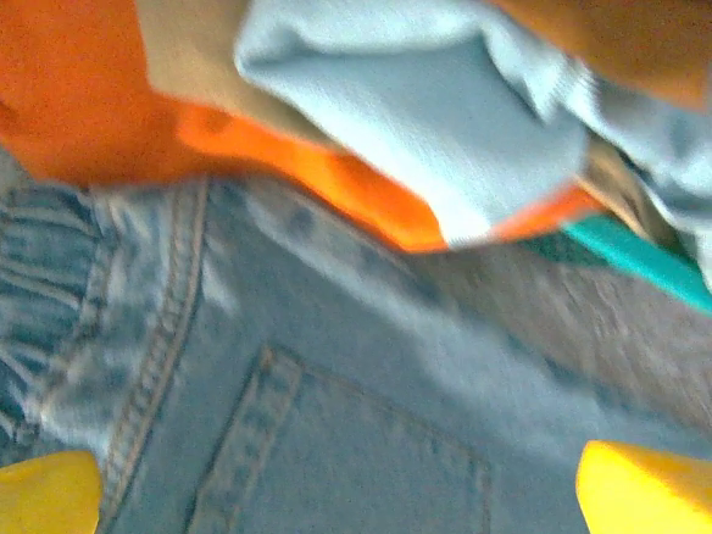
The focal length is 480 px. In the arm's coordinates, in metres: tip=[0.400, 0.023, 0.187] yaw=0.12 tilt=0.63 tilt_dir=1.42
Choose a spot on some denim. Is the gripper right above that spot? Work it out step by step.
Denim: pixel (295, 415)
Where the gripper would land: (276, 410)
Offset right in the image ≈ 0.010 m
Offset up in the image ≈ -0.003 m
Image right, in the arm's axes = (cos(yaw), sin(yaw)) = (cos(0.12), sin(0.12)) = (0.993, 0.120)
Image up, in the arm's axes = (-sin(yaw), cos(yaw)) = (-0.120, 0.993)
Move = offset right * image right + offset up * image up = 0.010 * (0.993, 0.120) + (-0.003) * (-0.120, 0.993) = (0.010, -0.002) m
Goal = tip + move = (0.400, 0.023) + (0.010, -0.002) = (0.410, 0.021) m
Length of the move = sqrt(0.010^2 + (-0.002)^2) = 0.010 m
Lined up (within 0.02 m)? 0.010 < 0.02, so yes
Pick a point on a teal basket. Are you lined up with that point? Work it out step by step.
Teal basket: pixel (596, 240)
Where the gripper would land: (276, 410)
Offset right in the image ≈ 0.113 m
Offset up in the image ≈ 0.069 m
Image right, in the arm's axes = (cos(yaw), sin(yaw)) = (cos(0.12), sin(0.12)) = (0.993, 0.120)
Image up, in the arm's axes = (-sin(yaw), cos(yaw)) = (-0.120, 0.993)
Move = offset right * image right + offset up * image up = 0.113 * (0.993, 0.120) + 0.069 * (-0.120, 0.993) = (0.104, 0.082) m
Goal = tip + move = (0.400, 0.023) + (0.104, 0.082) = (0.504, 0.105) m
Length of the move = sqrt(0.104^2 + 0.082^2) = 0.132 m
Lined up (within 0.02 m)? 0.132 >= 0.02, so no
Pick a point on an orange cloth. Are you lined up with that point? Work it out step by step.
Orange cloth: pixel (60, 92)
Where the gripper would land: (276, 410)
Offset right in the image ≈ -0.087 m
Offset up in the image ≈ 0.120 m
Image right, in the arm's axes = (cos(yaw), sin(yaw)) = (cos(0.12), sin(0.12)) = (0.993, 0.120)
Image up, in the arm's axes = (-sin(yaw), cos(yaw)) = (-0.120, 0.993)
Move = offset right * image right + offset up * image up = -0.087 * (0.993, 0.120) + 0.120 * (-0.120, 0.993) = (-0.101, 0.109) m
Goal = tip + move = (0.400, 0.023) + (-0.101, 0.109) = (0.299, 0.132) m
Length of the move = sqrt((-0.101)^2 + 0.109^2) = 0.149 m
Lined up (within 0.02 m)? 0.149 >= 0.02, so no
